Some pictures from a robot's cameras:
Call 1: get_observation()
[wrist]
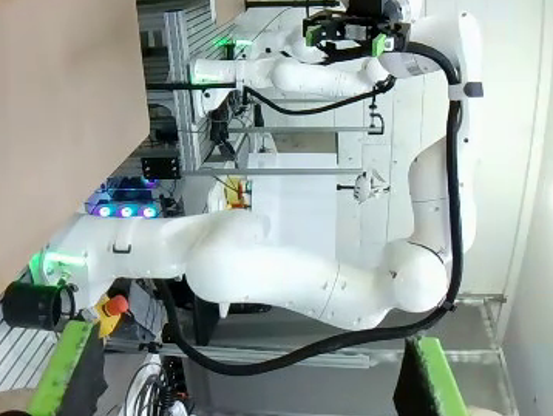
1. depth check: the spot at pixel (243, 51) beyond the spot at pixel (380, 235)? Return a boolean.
false
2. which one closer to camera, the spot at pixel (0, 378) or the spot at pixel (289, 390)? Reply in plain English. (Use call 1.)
Pretty sure it's the spot at pixel (0, 378).
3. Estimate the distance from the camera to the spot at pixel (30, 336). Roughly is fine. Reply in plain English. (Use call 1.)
3 ft.
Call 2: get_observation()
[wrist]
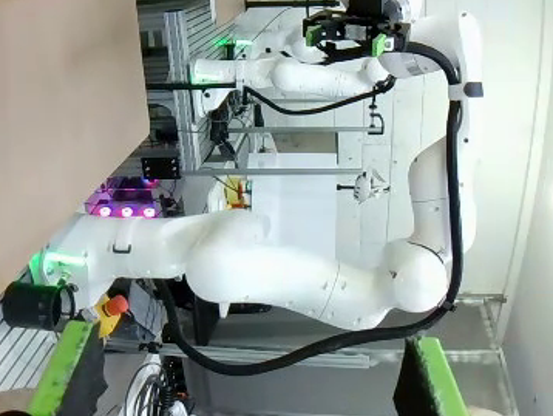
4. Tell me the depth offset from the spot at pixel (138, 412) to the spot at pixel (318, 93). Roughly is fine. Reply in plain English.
3 ft farther.
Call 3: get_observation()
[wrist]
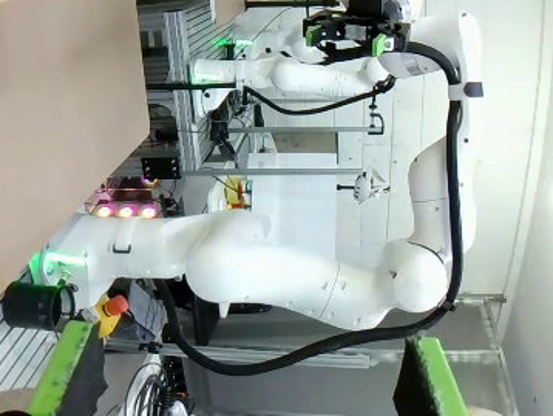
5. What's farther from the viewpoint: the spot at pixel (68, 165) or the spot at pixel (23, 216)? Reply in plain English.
I think the spot at pixel (68, 165).
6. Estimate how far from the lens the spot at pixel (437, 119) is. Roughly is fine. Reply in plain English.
About 11 ft from the camera.
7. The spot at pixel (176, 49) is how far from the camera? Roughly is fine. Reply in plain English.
6 ft.
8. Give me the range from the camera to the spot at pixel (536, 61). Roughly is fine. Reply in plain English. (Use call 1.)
Estimated at 11 ft.
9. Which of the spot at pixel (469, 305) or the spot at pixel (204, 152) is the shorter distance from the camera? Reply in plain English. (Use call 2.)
Looks like the spot at pixel (204, 152).
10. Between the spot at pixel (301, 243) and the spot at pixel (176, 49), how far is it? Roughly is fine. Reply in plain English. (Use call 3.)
They're about 3 ft apart.
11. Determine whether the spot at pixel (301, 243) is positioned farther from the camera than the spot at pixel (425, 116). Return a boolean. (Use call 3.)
false
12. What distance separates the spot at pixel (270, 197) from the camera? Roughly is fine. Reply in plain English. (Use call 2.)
Approximately 7 ft.
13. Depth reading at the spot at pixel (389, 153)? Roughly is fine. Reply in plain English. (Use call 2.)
Estimated at 11 ft.
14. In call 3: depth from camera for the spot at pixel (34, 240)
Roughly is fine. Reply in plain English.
Looks like 2 ft.
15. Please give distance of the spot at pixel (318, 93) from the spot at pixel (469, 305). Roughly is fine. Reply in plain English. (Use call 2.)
Roughly 9 ft.
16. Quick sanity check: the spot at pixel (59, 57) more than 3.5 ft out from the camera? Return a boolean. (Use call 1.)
false
